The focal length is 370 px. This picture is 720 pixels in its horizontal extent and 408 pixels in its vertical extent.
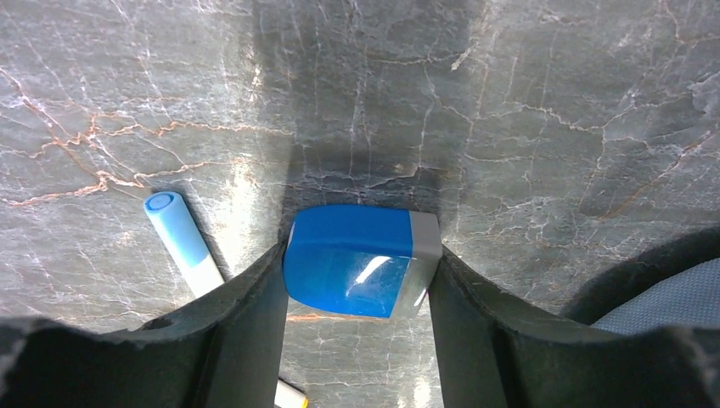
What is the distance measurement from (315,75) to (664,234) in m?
0.147

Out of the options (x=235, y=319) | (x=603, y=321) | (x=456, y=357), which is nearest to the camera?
(x=235, y=319)

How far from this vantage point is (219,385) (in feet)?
0.226

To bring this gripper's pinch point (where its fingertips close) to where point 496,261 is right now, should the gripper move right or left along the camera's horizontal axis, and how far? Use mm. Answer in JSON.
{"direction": "right", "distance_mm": 57}

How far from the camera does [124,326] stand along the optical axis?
0.193 meters

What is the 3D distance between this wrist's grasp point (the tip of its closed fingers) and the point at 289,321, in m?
0.068

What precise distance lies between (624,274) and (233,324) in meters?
0.167

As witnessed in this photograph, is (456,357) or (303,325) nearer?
(456,357)

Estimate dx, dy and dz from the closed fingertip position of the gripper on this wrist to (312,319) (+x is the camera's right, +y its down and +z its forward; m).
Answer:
(-0.025, 0.039, 0.038)

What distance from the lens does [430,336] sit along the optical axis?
7.83 inches

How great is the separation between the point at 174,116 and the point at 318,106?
1.71 inches

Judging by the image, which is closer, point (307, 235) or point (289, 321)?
point (307, 235)

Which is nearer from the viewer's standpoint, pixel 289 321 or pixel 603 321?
pixel 603 321

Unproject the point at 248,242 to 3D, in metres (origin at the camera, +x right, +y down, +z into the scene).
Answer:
(-0.047, 0.015, 0.147)

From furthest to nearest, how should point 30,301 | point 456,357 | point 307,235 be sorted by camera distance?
point 30,301, point 307,235, point 456,357

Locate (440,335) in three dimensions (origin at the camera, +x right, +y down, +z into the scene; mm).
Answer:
(24, 43, 120)

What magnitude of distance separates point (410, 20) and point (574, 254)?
11.8 centimetres

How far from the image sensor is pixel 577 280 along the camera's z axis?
0.540 ft

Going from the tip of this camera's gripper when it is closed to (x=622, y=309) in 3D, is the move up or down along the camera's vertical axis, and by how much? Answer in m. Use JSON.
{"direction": "down", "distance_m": 0.023}

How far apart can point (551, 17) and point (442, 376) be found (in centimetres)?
10.8

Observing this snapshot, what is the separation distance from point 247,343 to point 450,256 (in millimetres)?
71

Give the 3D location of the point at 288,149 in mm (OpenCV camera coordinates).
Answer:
(-25, -18, 117)

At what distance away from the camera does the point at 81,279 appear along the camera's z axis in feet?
0.536

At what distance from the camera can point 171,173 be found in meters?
0.123

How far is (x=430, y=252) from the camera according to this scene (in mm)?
122

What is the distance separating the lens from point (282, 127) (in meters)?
0.111

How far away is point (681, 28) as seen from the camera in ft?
0.302
